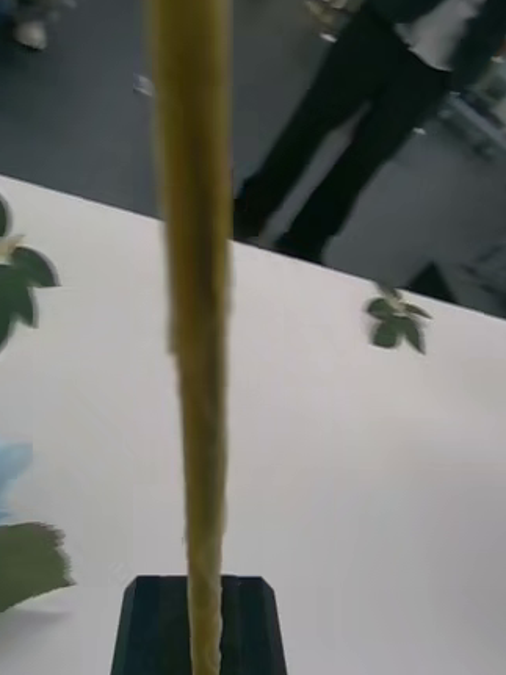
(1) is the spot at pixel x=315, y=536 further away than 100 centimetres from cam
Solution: nope
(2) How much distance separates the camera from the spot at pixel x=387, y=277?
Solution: Its depth is about 274.4 centimetres.
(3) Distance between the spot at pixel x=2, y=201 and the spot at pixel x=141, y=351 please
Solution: They're about 16.7 centimetres apart.
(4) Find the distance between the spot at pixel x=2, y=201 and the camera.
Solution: Approximately 47.4 centimetres.
